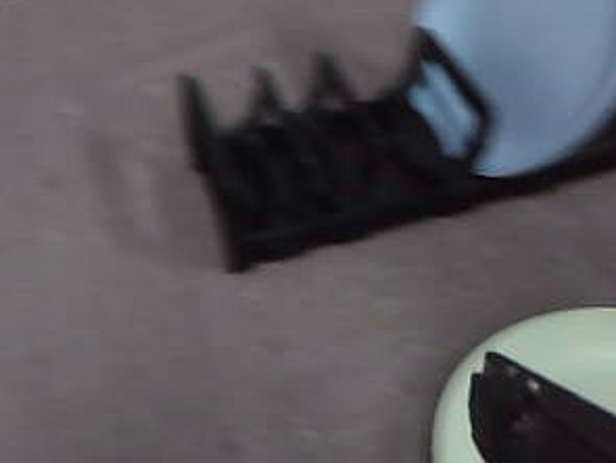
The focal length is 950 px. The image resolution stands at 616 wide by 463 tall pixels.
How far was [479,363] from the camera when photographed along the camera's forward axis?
546 millimetres

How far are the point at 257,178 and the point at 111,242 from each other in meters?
0.108

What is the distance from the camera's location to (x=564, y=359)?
0.553 metres

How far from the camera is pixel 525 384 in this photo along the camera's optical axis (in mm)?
124

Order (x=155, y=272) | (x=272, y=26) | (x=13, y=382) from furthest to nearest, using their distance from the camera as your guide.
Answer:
(x=272, y=26), (x=155, y=272), (x=13, y=382)

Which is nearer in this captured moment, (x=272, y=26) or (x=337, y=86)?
(x=337, y=86)

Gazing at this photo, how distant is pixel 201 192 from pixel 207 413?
0.591 feet

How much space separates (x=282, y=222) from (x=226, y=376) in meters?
0.110

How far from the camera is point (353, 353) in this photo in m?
0.567

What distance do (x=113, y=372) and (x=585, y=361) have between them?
0.267 meters

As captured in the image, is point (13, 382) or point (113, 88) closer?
point (13, 382)

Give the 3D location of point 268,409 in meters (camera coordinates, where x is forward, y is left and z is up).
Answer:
(0.541, 0.023, -0.101)

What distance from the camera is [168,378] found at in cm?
55.6

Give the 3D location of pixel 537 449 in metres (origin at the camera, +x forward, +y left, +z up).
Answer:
(0.119, -0.027, -0.026)

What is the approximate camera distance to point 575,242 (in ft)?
2.043

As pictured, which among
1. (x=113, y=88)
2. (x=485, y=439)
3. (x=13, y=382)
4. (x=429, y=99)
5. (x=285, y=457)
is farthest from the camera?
(x=113, y=88)

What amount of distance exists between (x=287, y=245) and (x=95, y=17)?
1.115 feet

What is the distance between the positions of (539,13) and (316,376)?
0.899 feet

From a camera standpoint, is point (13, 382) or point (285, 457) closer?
point (285, 457)

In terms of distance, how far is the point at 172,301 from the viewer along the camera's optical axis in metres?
0.596

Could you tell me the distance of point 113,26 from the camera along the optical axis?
2.659ft

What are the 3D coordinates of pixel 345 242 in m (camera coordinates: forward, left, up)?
(0.627, -0.024, -0.007)

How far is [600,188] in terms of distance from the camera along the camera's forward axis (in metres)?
0.654
